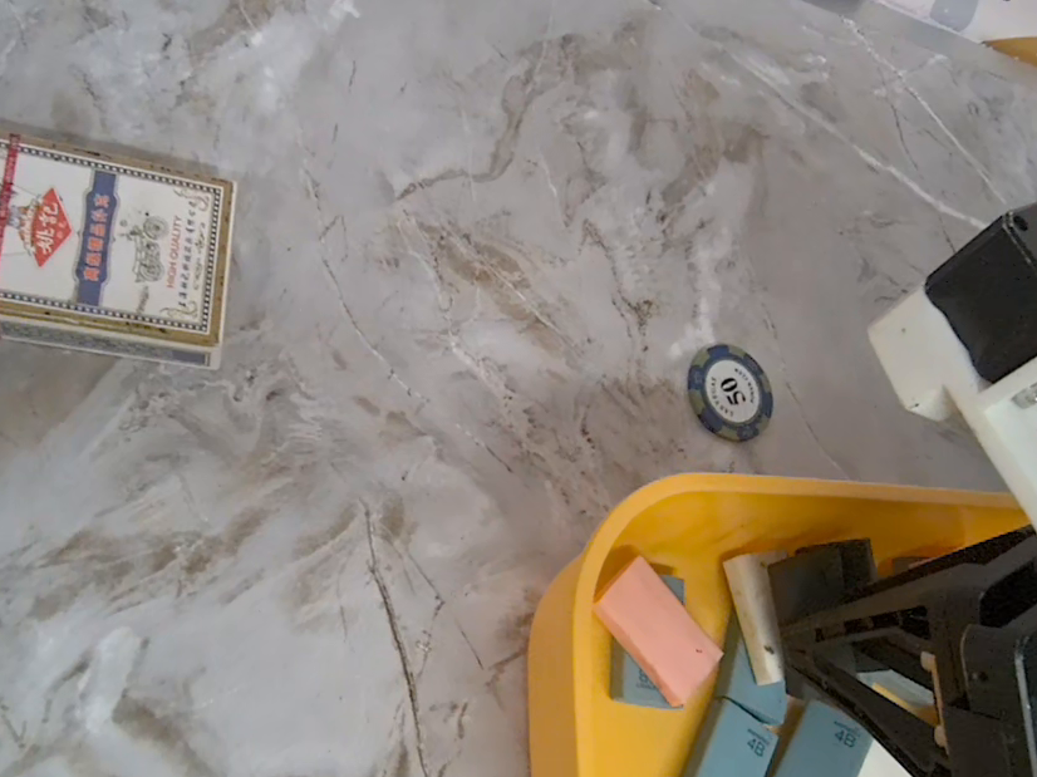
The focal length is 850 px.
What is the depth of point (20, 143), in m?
0.27
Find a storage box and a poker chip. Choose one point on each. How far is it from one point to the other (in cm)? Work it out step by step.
Storage box: at (74, 244), depth ≈ 26.8 cm
Poker chip: at (727, 380), depth ≈ 35.3 cm
Gap in the image plane ≈ 23.7 cm
Depth gap = 35.3 - 26.8 = 8.5 cm
Straight-line distance = √(gap in the image plane² + depth gap²) = √(23.7² + 8.5²) = 25.2 cm
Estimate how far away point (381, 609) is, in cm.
28.8
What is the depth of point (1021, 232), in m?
0.20
